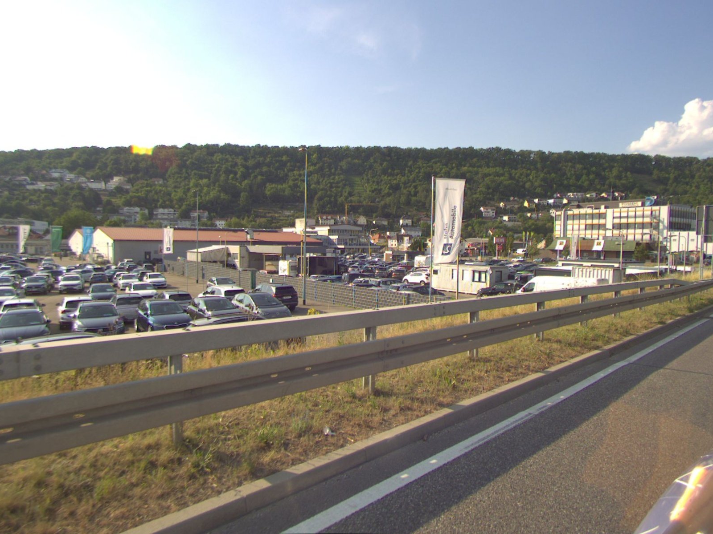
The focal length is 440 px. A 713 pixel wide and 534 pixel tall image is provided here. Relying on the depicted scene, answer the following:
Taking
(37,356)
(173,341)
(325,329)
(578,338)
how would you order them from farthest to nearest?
(325,329), (173,341), (37,356), (578,338)

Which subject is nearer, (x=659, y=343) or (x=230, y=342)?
(x=659, y=343)

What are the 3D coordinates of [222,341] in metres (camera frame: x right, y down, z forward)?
(-4.28, 2.28, 13.96)

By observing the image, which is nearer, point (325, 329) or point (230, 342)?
point (230, 342)

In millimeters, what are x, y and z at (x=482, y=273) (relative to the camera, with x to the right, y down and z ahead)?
(11760, 539, 42103)

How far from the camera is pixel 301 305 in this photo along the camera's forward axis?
94.0 ft

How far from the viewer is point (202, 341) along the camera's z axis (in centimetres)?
1372

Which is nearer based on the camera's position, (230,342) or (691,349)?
(691,349)

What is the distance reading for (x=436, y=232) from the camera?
2151 centimetres

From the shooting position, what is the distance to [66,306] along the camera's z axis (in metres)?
20.3

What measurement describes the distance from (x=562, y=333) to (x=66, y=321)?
2128 centimetres

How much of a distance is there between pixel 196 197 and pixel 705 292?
4512 centimetres

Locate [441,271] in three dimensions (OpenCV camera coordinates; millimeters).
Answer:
(8656, 401, 45734)

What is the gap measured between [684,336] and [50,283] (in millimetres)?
49289

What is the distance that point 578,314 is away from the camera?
292 inches

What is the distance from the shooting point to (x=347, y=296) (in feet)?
106

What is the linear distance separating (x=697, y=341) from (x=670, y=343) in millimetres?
620

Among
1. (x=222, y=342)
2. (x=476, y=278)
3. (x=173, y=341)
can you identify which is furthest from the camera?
(x=476, y=278)

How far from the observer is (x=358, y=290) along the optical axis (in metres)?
31.3

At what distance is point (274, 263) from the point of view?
181ft

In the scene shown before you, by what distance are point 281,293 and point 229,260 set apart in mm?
36538

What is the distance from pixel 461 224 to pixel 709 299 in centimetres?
985

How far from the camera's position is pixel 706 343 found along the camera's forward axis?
795cm
